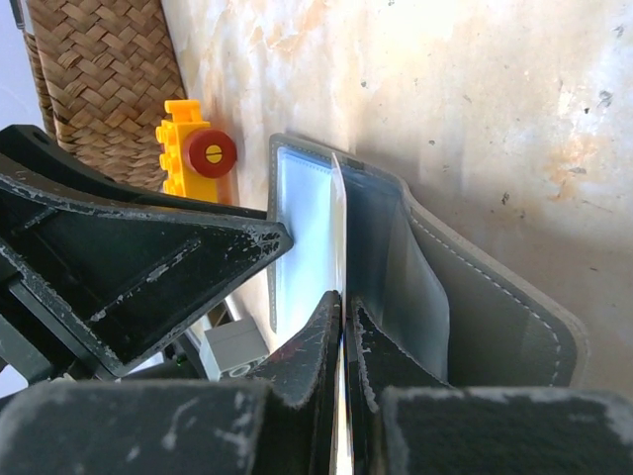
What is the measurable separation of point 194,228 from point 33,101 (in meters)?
0.532

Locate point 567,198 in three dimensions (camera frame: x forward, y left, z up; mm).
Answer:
(89, -56, 9)

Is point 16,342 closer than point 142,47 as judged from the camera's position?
Yes

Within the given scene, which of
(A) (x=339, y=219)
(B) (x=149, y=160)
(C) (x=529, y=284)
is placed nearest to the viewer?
(C) (x=529, y=284)

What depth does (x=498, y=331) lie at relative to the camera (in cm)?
10.7

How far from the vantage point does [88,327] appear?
15.9 cm

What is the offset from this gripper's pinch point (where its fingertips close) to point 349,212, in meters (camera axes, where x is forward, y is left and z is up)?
(0.003, -0.002, 0.030)

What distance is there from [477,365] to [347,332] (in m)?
0.040

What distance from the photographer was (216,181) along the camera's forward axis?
26.7 centimetres

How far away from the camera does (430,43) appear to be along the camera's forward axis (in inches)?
4.50

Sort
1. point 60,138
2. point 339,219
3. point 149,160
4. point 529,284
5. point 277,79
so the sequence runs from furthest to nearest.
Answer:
point 149,160 → point 60,138 → point 277,79 → point 339,219 → point 529,284

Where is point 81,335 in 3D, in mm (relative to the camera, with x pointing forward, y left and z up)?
(159, 83, -35)

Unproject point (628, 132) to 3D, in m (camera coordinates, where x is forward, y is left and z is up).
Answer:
(0.077, -0.060, 0.020)

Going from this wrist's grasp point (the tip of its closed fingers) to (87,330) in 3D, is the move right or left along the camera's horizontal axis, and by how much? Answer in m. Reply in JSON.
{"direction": "left", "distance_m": 0.091}

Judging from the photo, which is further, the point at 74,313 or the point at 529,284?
the point at 74,313

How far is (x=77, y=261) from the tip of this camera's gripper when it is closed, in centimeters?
9.9

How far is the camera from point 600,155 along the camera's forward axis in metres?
0.082

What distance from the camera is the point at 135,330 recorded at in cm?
17.1

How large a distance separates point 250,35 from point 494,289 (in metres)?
0.166

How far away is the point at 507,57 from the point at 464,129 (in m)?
0.020

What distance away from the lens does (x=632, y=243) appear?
0.261 feet

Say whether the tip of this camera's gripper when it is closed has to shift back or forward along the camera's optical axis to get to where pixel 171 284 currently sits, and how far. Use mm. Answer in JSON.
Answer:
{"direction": "forward", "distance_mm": 24}

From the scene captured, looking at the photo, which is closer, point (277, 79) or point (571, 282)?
point (571, 282)

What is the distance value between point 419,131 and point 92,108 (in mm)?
231

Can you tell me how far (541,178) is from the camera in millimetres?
94

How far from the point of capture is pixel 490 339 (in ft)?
0.359

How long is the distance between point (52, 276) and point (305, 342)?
10.8 centimetres
